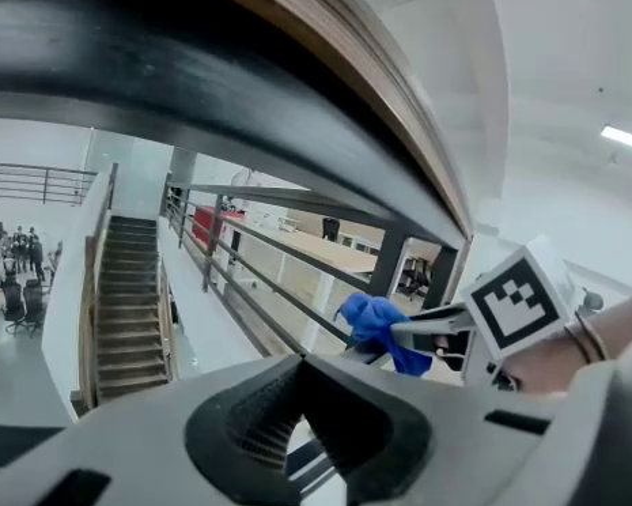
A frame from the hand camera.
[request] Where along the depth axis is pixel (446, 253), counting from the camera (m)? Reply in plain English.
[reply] Roughly 0.448 meters from the viewpoint.
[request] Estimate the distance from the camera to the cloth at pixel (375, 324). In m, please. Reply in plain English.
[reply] Depth: 0.269 meters.
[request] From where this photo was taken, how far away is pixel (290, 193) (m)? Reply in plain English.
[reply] Roughly 0.834 meters.
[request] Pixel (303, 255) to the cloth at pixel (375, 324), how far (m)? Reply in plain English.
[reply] Looks like 0.535 meters.
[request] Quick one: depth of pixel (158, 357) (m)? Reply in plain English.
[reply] I'd estimate 2.852 meters.
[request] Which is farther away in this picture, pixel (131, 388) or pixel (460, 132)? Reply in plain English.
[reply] Pixel (460, 132) lies farther out.
